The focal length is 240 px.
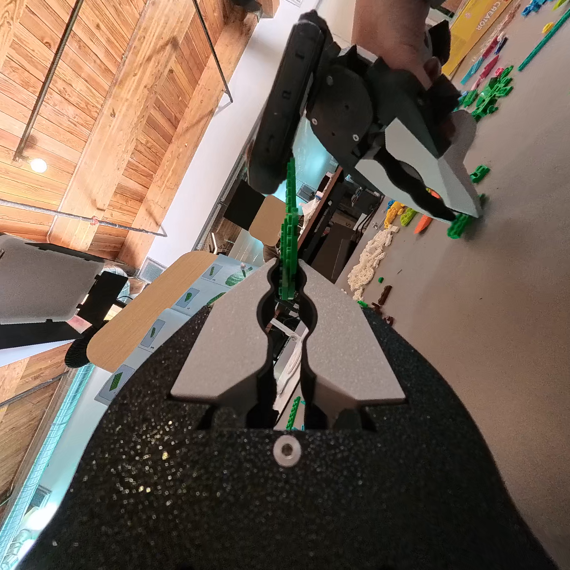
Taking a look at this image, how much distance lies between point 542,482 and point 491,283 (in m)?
0.101

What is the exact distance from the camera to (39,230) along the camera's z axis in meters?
2.641

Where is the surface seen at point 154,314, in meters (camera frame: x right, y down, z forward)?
(-0.266, 0.061, 0.488)

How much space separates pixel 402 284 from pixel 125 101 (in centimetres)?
359.9

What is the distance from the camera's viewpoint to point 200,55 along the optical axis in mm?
3499

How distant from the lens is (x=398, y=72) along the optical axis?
0.480 ft

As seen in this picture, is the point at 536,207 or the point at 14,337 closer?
the point at 536,207

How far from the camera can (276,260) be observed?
124 mm

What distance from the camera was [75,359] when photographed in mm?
1809

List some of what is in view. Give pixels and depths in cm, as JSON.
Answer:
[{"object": "grey table", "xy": [462, 339], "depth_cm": 14.6}, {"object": "yellow box", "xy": [481, 28], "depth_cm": 46.1}, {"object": "flat green plate assembly", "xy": [290, 234], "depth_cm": 11.8}]

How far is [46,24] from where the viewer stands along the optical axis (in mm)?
1904

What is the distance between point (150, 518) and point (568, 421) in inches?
5.20

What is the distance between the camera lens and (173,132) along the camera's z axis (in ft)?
12.305

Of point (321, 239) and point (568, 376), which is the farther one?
point (321, 239)

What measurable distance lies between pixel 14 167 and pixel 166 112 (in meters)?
2.035

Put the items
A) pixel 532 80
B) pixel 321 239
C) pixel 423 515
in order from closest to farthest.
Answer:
pixel 423 515
pixel 532 80
pixel 321 239

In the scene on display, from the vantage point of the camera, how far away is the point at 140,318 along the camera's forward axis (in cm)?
48.2

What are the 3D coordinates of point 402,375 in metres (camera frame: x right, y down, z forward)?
(0.034, 0.026, 0.069)
